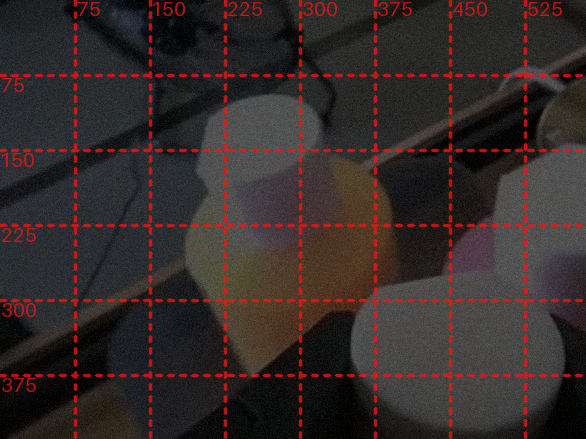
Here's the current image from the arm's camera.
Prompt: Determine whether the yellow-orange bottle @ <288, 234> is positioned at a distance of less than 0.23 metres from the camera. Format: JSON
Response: {"answer": true}

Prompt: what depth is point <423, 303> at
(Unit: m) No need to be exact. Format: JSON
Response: {"answer_m": 0.1}

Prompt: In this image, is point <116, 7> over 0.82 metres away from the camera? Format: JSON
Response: {"answer": true}

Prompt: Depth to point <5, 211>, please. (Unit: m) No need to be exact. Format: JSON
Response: {"answer_m": 1.8}

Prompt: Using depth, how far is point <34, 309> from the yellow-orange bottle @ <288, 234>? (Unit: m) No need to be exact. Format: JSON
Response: {"answer_m": 1.5}

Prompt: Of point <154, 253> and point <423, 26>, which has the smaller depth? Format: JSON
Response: {"answer": "point <154, 253>"}

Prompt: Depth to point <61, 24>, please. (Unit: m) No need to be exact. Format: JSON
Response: {"answer_m": 2.3}

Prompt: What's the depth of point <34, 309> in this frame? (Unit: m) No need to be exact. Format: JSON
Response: {"answer_m": 1.5}

